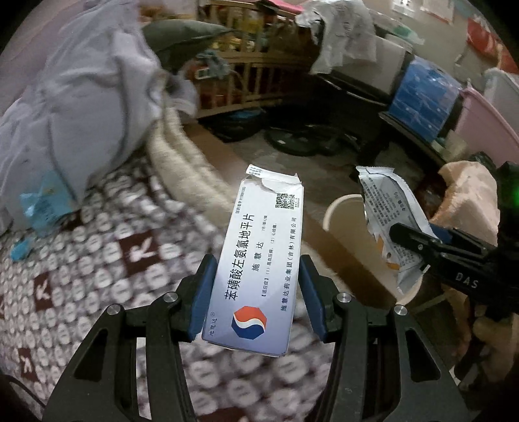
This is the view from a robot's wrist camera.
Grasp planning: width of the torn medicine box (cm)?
4.6 centimetres
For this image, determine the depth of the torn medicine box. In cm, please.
11.0 centimetres
